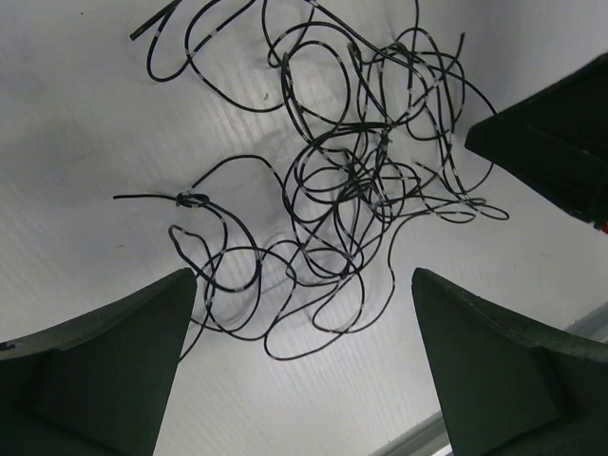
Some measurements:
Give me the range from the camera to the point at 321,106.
About 0.180 m.
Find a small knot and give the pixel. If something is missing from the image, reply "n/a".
193,199
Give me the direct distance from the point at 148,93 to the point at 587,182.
About 0.192 m.
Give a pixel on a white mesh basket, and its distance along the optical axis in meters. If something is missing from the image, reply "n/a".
n/a
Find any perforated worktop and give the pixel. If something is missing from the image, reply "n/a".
n/a
